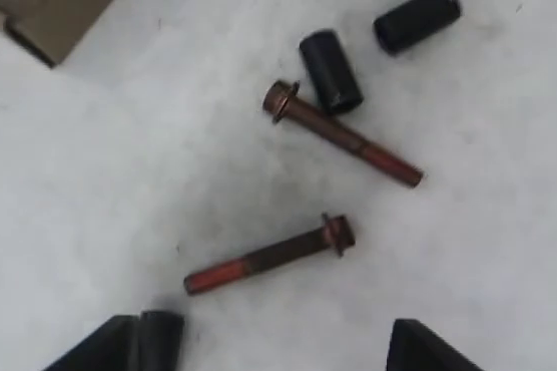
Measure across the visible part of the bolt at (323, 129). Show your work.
Real size ~ 6.1 cm
Endpoints: (268, 90), (384, 173)
Size in pixels = sqrt((384 - 268)**2 + (173 - 90)**2) = 143 px
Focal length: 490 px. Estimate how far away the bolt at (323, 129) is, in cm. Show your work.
Distance from the camera = focal length * real size / size in pixels = 490 * 6.1 / 143 = 20.9 cm
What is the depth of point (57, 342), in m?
0.214
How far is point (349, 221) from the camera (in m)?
0.212
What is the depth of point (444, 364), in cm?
9.2
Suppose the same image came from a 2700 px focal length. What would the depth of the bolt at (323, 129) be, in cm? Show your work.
Distance from the camera = focal length * real size / size in pixels = 2700 * 6.1 / 143 = 115.2 cm
